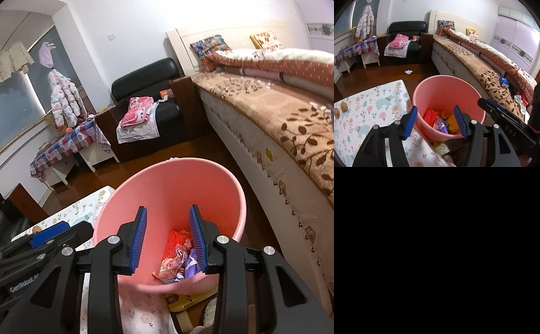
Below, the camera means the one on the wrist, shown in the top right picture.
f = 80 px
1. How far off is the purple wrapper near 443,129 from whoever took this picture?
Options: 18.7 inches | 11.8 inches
11.8 inches
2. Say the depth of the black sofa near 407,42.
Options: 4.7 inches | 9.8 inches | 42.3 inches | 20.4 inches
42.3 inches
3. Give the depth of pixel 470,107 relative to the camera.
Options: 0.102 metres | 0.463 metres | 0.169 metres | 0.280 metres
0.280 metres
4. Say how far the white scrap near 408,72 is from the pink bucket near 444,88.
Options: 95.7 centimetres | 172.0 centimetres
95.7 centimetres
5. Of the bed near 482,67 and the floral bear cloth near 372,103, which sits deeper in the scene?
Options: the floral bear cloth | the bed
the bed
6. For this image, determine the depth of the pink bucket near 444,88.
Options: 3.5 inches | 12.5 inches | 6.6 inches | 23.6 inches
12.5 inches
